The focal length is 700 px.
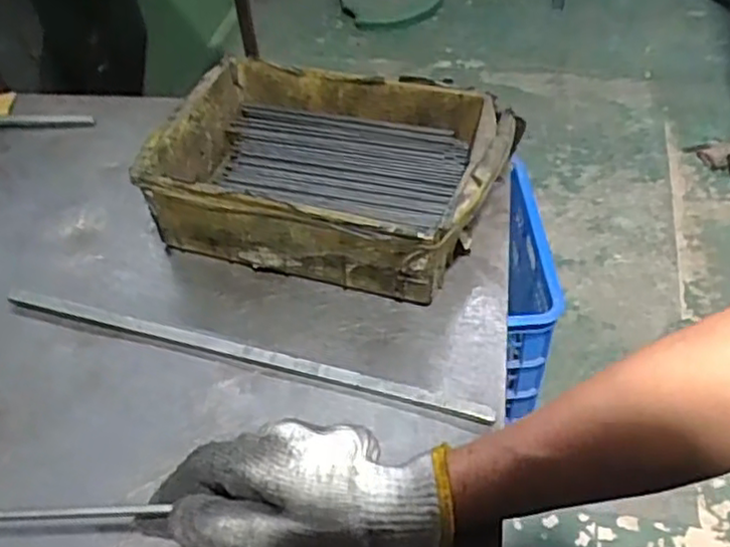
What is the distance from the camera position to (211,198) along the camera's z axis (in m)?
0.496

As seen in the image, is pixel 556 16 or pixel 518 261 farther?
pixel 556 16

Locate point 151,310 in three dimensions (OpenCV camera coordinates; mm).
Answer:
(-156, 27, 508)

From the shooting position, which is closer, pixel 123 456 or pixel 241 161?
pixel 123 456

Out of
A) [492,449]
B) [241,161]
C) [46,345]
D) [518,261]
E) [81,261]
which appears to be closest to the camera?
[492,449]

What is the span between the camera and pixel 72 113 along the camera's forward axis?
28.15 inches

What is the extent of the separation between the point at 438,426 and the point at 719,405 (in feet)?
0.541

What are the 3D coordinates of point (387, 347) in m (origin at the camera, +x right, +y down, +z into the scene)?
(0.016, 0.051, 0.484)

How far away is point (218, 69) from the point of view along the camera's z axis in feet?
2.003

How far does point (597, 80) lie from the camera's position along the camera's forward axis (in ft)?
6.207

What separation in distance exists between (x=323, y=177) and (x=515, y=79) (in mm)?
1612

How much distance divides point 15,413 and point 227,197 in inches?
7.88

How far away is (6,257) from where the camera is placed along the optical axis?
55.1cm

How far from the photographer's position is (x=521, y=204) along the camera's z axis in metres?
1.188

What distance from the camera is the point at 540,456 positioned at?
35.6cm

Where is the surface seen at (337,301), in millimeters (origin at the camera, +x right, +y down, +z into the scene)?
(-20, 20, 515)

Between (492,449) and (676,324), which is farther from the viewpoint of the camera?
(676,324)

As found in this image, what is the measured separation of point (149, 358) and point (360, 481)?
200 mm

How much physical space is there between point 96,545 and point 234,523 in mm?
106

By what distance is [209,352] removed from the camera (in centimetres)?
48.1

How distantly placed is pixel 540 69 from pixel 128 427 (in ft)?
5.957

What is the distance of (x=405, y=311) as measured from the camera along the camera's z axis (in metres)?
0.502

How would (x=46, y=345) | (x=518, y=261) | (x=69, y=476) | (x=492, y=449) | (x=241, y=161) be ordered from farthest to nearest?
(x=518, y=261) > (x=241, y=161) > (x=46, y=345) > (x=69, y=476) > (x=492, y=449)
